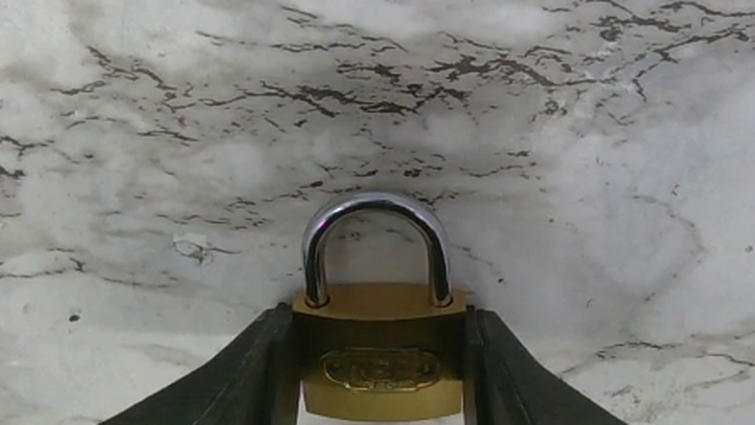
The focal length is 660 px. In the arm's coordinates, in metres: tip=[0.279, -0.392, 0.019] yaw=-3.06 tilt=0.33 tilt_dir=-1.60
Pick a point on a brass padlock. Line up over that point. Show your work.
Brass padlock: at (381, 346)
Spot straight below the gripper: (382, 325)
Error right in the picture ≈ 0.000 m
Error up in the picture ≈ 0.001 m
Picture right, in the arm's axes = (cos(yaw), sin(yaw)) = (cos(-3.06), sin(-3.06)) = (-0.997, -0.082)
Picture up, in the arm's axes = (-sin(yaw), cos(yaw)) = (0.082, -0.997)
Move = error right × picture right + error up × picture up = 0.000 × (-0.997, -0.082) + 0.001 × (0.082, -0.997) = (0.000, -0.001) m
Goal = tip + move = (0.279, -0.392) + (0.000, -0.001) = (0.279, -0.393) m
Length of the move = √(0.000² + (-0.001)²) = 0.001 m
Already lined up (within 0.02 m)? 0.001 < 0.02, so yes
